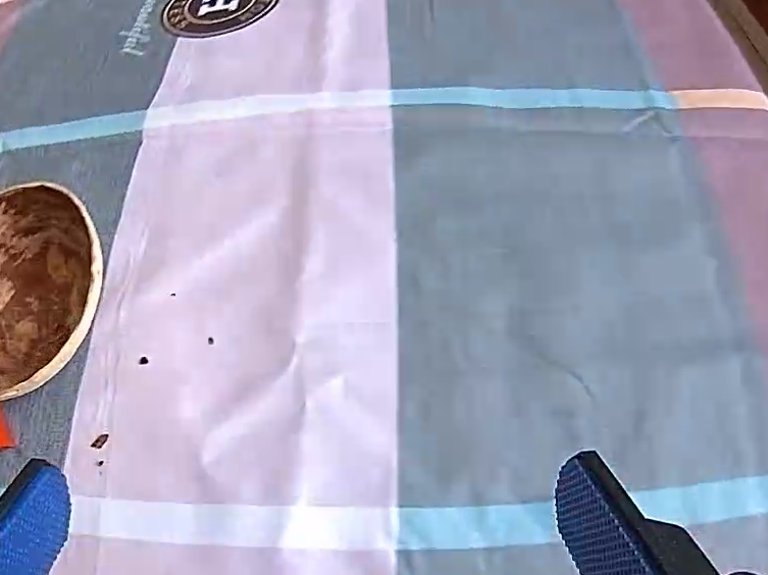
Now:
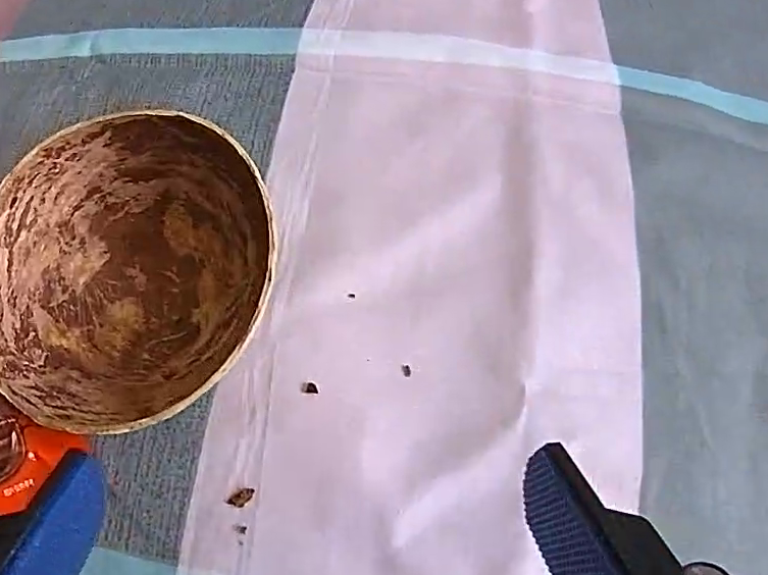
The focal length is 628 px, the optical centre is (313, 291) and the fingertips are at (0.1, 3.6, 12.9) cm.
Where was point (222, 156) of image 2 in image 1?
[74, 209]
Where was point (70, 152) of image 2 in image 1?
out of view
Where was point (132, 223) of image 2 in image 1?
[27, 266]
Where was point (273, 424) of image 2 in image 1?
[120, 388]
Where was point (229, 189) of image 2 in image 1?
[81, 231]
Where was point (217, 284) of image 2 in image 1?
[80, 297]
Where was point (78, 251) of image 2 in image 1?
out of view
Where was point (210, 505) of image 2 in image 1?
[80, 449]
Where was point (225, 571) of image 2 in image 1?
[91, 494]
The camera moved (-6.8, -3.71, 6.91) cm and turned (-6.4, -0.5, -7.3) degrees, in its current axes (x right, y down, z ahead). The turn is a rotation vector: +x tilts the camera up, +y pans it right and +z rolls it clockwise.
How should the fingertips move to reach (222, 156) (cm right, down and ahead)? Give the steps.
Same point in image 1: (74, 209)
Lens distortion: too large to triangulate
Depth ≈ 18.6 cm
Right of the camera = (x − centre x) × depth / focal length = (222 − 313) × 18.6 / 628 = -2.7 cm
Down from the camera = (y − centre y) × depth / focal length = (156 − 291) × 18.6 / 628 = -4.0 cm
Offset = (right, down, depth) − fingertips = (-2.7, -4.0, 18.6) − (0.1, 3.6, 12.9) = (-2.8, -7.6, 5.7) cm
Between the fingers? no
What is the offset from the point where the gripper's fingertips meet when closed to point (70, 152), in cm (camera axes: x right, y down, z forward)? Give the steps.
Same point in image 1: out of view, so can't triangulate
Depth ≈ 19.6 cm
Right of the camera ≈ -8.2 cm
Down from the camera ≈ -4.7 cm
Offset = (right, down, depth) − fingertips = (-8.2, -4.7, 19.6) − (0.1, 3.6, 12.9) = (-8.3, -8.3, 6.7) cm
Between the fingers? no
